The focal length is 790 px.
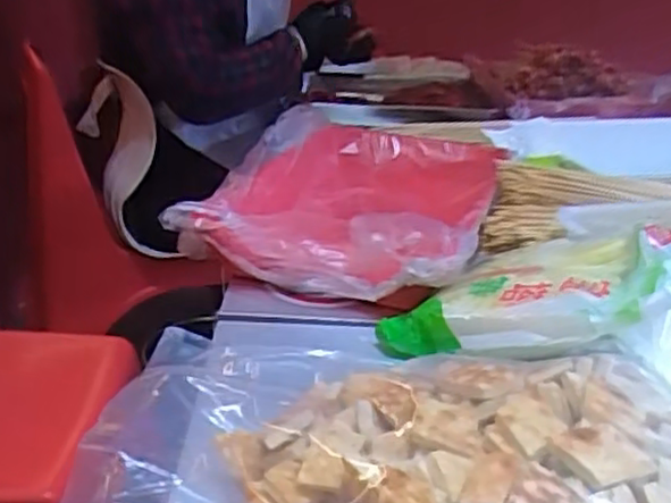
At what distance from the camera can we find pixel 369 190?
95.7 cm

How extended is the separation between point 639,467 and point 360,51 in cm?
113.5

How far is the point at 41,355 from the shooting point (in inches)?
39.76

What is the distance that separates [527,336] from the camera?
0.590 metres

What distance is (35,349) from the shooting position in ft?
3.333

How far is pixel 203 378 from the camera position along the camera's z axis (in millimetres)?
559

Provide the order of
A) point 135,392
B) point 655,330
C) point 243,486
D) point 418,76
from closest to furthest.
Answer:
1. point 243,486
2. point 135,392
3. point 655,330
4. point 418,76

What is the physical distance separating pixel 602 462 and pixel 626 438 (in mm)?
28

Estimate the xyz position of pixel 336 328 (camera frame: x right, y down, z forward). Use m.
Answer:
(0.001, 0.070, 0.711)

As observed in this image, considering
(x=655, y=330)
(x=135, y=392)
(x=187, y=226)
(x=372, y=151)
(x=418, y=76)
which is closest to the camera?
(x=135, y=392)

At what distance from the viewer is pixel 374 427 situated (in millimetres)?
457

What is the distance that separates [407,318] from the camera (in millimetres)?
667

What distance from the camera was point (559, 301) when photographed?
58.8 centimetres

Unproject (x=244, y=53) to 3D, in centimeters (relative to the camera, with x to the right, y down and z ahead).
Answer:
(-14.1, -30.3, 124.5)

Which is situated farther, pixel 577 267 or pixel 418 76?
pixel 418 76

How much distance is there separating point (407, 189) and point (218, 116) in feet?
1.393

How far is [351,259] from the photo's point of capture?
2.328ft

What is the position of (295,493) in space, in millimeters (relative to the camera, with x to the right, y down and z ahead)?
(-22, 136, 435)

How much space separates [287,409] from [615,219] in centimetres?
46.2

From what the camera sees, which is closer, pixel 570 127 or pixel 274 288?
pixel 274 288

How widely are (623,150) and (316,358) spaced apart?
807mm

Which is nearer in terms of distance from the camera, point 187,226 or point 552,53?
point 187,226

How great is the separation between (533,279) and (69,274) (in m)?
1.165
